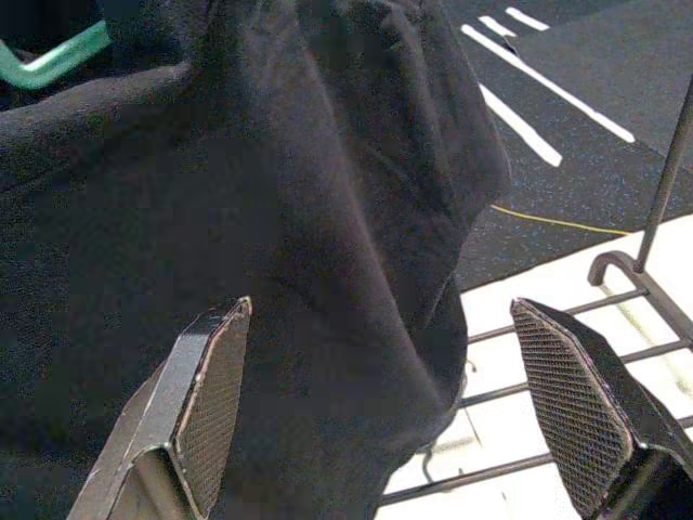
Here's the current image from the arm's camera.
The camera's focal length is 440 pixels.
**Question:** In this picture, how far from the camera is the spot at pixel (428, 497)? (Unit: inches) Round it.
**Answer:** 27 inches.

**Question:** Report the point-to-point distance between the spot at pixel (535, 476) and the spot at pixel (584, 406). (Unit: inches) Round it.
**Answer:** 28 inches.

**Question:** depth check: the spot at pixel (447, 229) vs the spot at pixel (535, 476), which is farther
**Answer:** The spot at pixel (535, 476).

**Question:** From this vantage point, how far off is the spot at pixel (149, 184)? (Unit: inches) Round it.
**Answer:** 6 inches.

**Question:** I want to know how far the spot at pixel (597, 484) is from the camera. (Unit: inches) Round it.
**Answer:** 3 inches.

